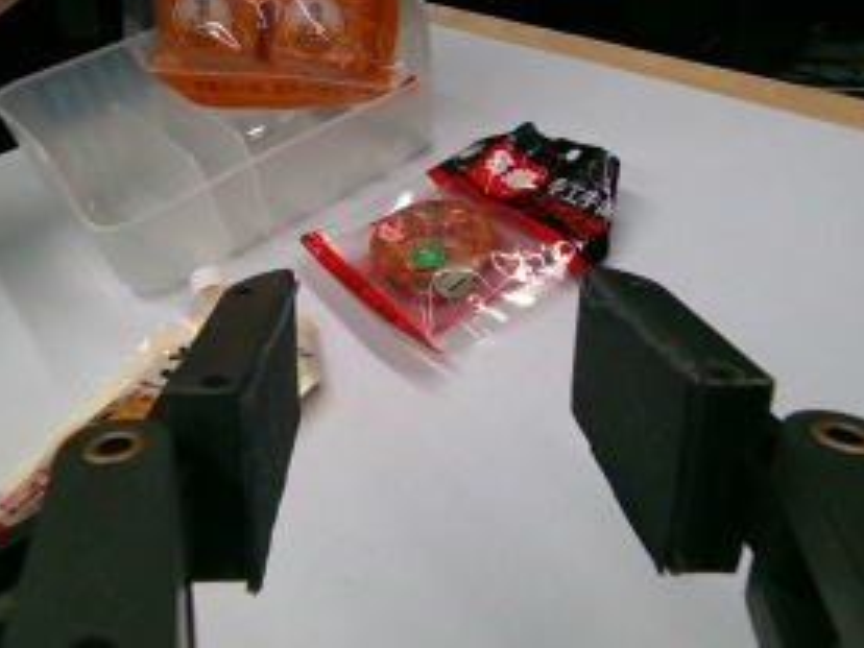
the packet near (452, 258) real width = 146 mm
